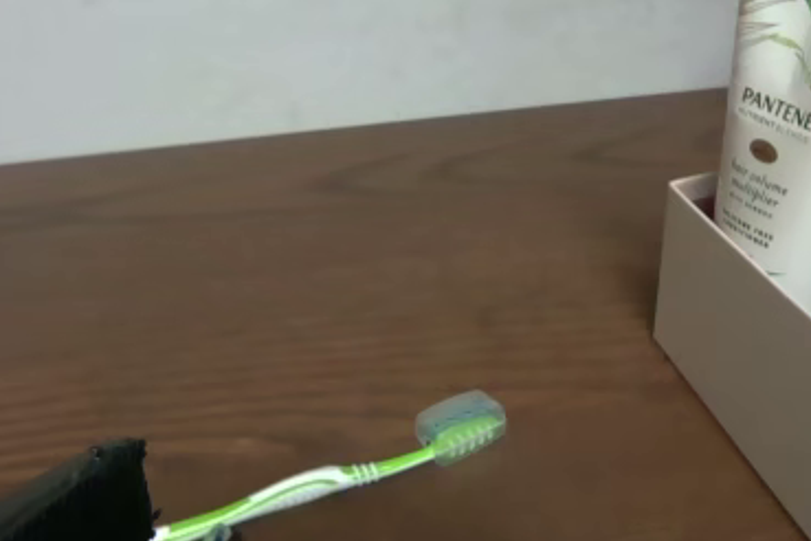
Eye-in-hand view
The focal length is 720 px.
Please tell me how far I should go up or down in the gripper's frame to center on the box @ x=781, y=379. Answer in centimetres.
9.9 cm down
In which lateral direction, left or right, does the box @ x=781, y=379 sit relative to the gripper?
right
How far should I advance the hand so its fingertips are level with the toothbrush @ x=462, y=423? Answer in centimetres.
17.4 cm
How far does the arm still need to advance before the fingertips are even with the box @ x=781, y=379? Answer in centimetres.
14.2 cm
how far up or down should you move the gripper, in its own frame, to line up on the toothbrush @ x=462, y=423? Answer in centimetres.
15.0 cm down
